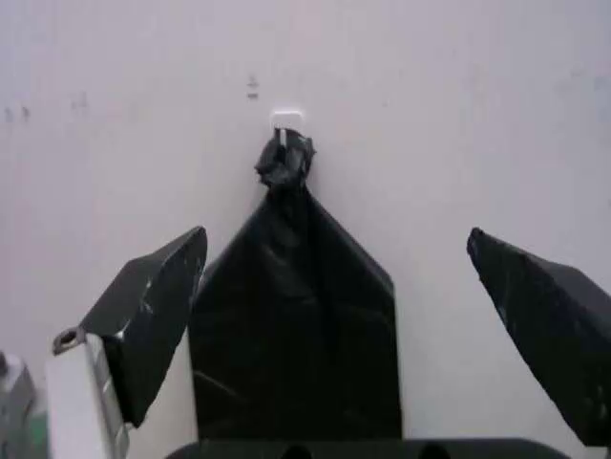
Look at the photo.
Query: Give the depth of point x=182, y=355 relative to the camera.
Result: That's 19.4 inches.
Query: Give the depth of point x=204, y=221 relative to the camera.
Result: That's 18.8 inches.
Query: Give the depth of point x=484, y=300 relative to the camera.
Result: That's 17.3 inches.
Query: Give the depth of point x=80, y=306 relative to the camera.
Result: That's 19.9 inches.
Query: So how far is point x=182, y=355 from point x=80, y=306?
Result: About 7.1 inches apart.
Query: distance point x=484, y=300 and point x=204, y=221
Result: They're about 16.6 inches apart.
